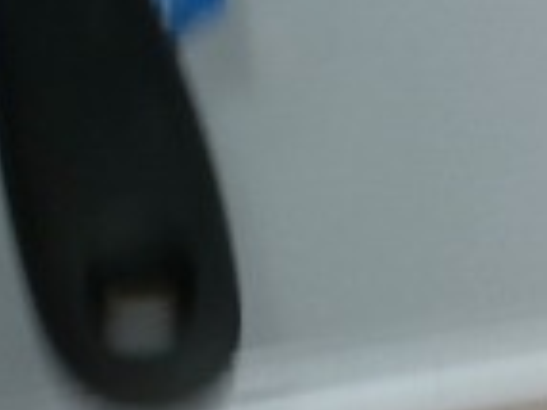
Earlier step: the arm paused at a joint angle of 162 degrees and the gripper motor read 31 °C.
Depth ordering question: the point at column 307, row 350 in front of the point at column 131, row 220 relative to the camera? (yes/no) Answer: no
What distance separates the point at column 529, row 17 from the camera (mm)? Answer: 227 millimetres
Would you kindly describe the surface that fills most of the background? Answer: A plain, light grey surface.
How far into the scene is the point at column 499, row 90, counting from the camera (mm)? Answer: 219 millimetres
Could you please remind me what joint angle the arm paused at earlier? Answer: The arm paused at a joint angle of 162 degrees.
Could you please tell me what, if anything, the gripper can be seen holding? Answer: Nothing that can be clearly seen.
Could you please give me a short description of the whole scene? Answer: The view is blurry, with a dark, rounded object that has a squarish opening near its end on the left side. A bit of blue shows at the top beside it. Behind them is a plain pale grey surface with a lighter band along the bottom.
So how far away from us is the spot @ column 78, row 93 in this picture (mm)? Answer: 137 millimetres
